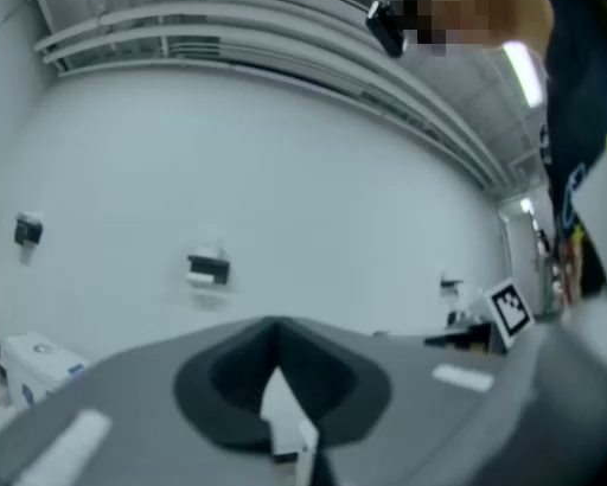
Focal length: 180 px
- depth of point x=200, y=296: 675 millimeters
- depth of point x=347, y=321: 909 millimeters
- depth of point x=244, y=103: 985 millimeters
- depth of point x=320, y=76: 1166 millimeters
- depth of point x=317, y=192: 1017 millimeters
- depth of point x=208, y=167: 804 millimeters
- point x=358, y=170 distance from viewpoint: 1198 millimeters
- 3D distance between point x=244, y=103 and point x=208, y=167: 613 millimeters
